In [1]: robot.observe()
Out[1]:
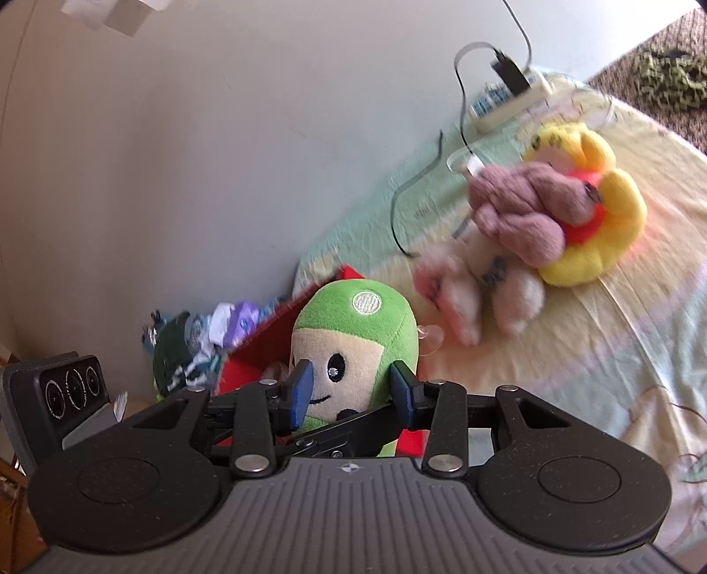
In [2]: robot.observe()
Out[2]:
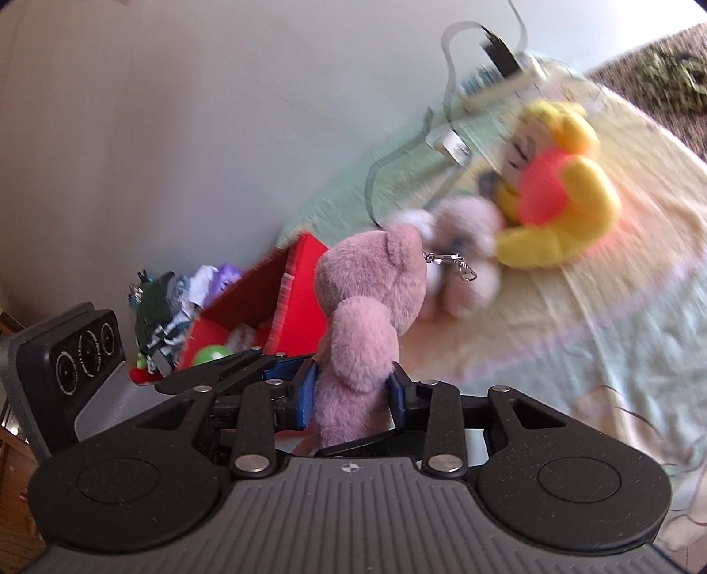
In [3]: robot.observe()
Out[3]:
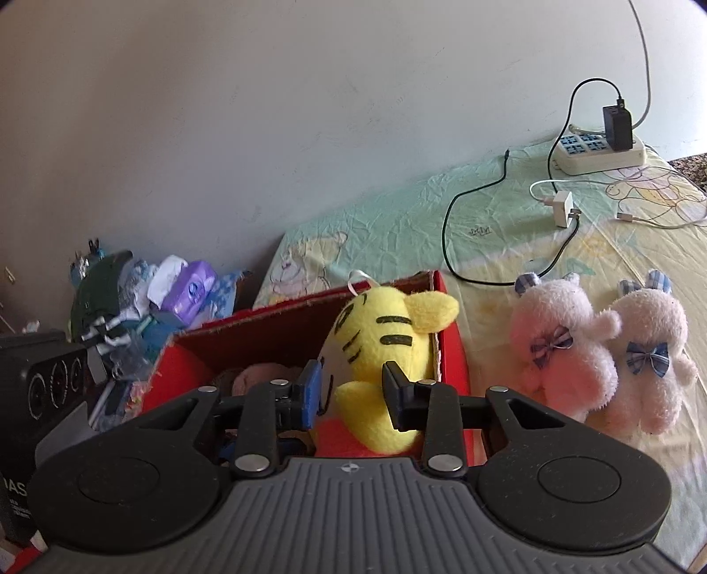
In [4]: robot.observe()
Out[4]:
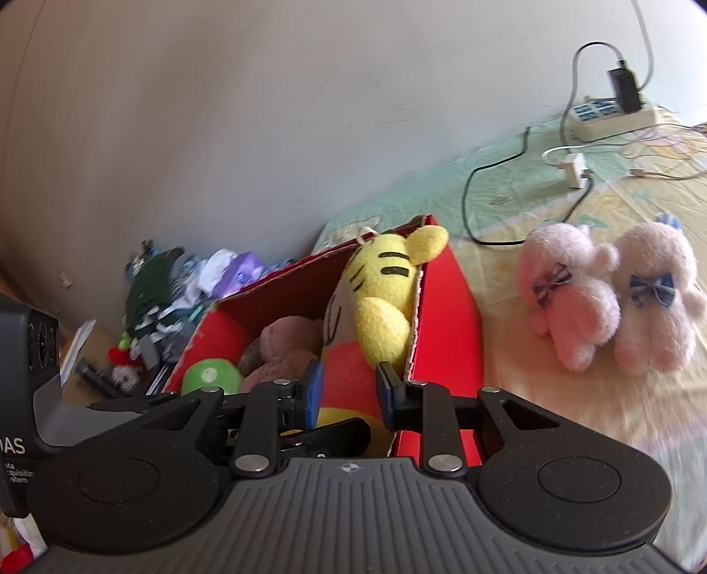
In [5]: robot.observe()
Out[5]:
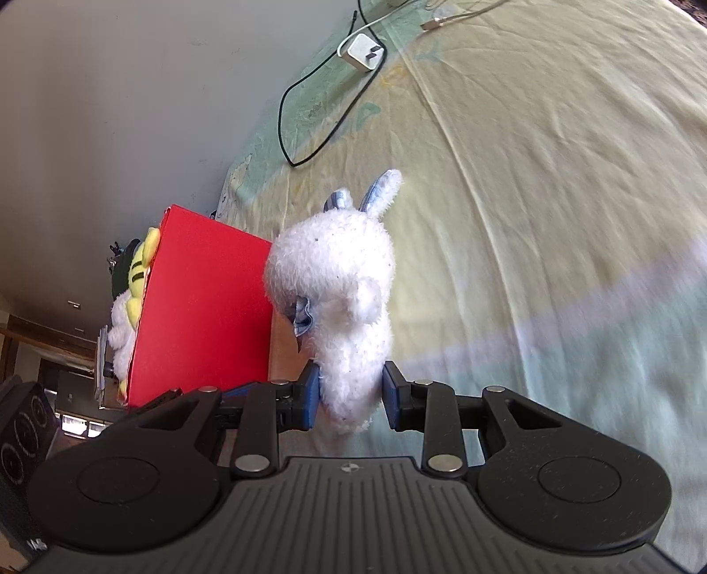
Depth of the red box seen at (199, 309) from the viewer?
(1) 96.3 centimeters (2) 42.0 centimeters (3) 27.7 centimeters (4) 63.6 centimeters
3

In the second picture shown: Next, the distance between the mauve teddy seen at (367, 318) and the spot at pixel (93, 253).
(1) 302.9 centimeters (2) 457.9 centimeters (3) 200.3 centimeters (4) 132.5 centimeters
4

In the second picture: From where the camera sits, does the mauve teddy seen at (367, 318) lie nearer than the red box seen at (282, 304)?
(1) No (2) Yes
2

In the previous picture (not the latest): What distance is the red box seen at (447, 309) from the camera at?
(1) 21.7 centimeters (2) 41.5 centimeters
1

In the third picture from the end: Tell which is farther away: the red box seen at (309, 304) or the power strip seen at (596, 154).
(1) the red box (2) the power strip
2

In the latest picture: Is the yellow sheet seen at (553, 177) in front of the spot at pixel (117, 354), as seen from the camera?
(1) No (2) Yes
2

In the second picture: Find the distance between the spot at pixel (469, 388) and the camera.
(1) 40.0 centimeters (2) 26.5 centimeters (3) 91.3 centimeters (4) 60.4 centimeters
2

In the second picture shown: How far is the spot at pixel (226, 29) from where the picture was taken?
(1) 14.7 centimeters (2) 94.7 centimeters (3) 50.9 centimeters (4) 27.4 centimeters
3

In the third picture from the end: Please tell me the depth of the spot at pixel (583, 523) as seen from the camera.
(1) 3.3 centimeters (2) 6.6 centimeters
1

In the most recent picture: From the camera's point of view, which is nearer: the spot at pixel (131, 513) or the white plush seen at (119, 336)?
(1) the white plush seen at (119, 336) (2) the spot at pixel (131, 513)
2

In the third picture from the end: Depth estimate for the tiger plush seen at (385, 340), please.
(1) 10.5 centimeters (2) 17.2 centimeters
2

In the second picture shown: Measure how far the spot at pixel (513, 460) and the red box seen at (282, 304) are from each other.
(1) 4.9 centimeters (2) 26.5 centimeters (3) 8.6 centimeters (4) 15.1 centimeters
2

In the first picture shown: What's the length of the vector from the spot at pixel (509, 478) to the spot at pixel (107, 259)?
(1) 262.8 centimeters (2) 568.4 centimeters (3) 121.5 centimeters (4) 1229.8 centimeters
3

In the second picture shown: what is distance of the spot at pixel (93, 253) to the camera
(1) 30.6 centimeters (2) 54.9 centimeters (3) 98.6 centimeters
3

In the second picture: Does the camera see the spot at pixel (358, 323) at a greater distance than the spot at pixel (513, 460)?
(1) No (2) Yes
2

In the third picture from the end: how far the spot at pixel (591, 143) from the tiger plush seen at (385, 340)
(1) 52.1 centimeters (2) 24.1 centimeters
1

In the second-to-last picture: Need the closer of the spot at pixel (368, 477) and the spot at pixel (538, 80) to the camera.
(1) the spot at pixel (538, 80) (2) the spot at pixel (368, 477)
2

